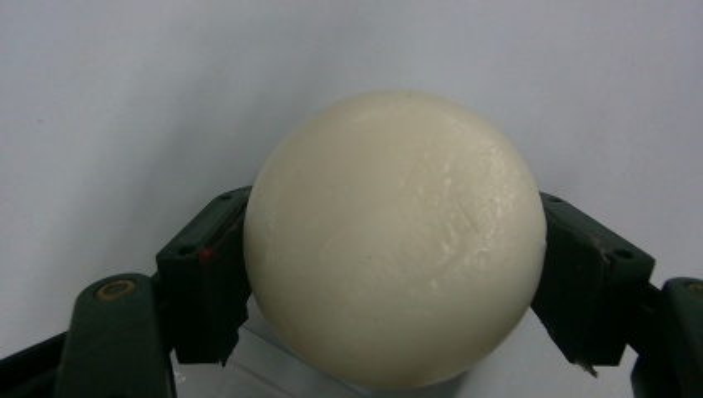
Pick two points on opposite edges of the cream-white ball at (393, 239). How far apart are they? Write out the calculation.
True size ≈ 6.1 cm
Endpoints: (244, 239), (544, 239)
Apparent size = 544 − 244 = 300 px
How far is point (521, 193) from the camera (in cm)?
7.0
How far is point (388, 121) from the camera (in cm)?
7.0
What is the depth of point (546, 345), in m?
0.107
